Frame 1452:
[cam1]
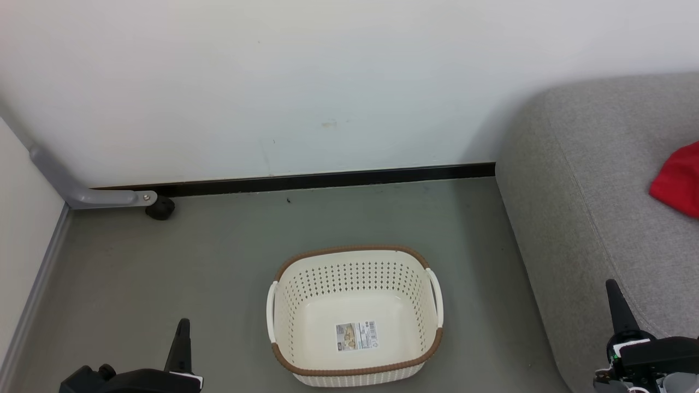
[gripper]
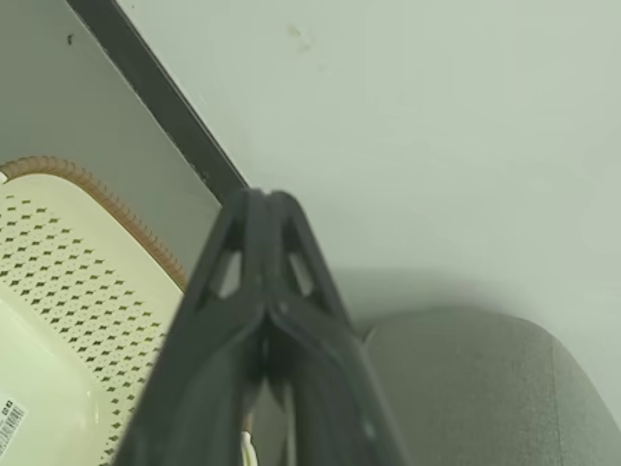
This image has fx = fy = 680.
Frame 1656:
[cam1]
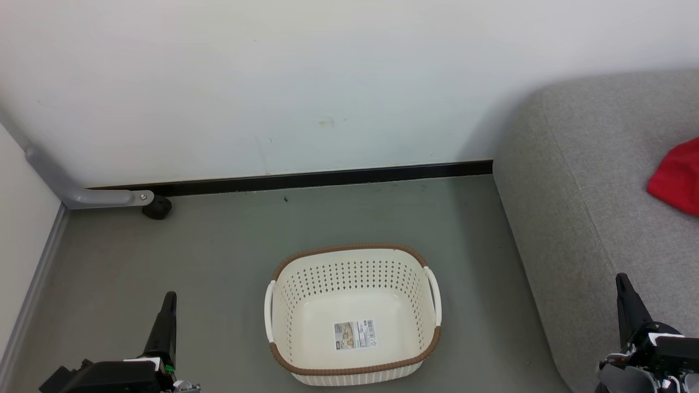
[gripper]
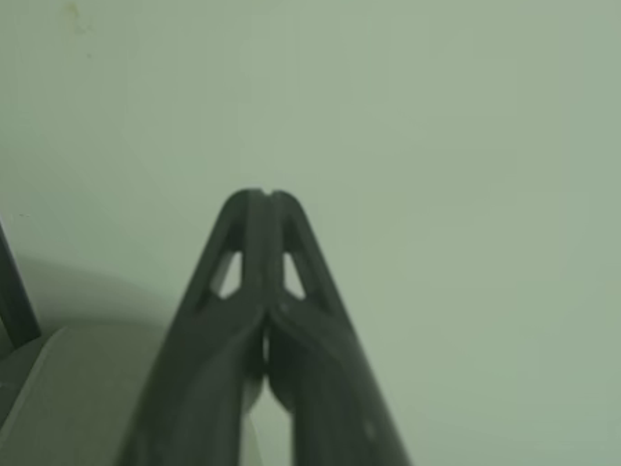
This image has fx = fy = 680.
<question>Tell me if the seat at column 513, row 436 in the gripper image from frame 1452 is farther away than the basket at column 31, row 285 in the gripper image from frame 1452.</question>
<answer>Yes.</answer>
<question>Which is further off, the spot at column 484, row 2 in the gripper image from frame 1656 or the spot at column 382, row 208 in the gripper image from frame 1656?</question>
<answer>spot at column 382, row 208 in the gripper image from frame 1656</answer>
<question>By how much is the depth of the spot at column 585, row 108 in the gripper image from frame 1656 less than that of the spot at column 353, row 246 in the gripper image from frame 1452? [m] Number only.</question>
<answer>0.255</answer>
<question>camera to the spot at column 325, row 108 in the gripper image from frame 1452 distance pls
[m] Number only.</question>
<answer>0.730</answer>
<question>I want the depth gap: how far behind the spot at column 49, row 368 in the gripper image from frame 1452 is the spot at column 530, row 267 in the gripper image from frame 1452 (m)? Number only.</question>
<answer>0.241</answer>
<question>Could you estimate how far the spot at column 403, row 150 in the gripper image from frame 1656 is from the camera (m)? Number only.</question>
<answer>0.639</answer>
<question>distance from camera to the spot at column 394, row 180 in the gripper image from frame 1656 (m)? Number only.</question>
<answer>0.656</answer>
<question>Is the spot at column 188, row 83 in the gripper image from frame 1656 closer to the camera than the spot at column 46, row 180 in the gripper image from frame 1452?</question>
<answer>No.</answer>
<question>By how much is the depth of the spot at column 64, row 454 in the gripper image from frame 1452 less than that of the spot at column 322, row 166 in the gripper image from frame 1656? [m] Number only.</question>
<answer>0.096</answer>
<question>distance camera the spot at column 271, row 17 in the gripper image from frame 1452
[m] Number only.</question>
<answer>0.672</answer>
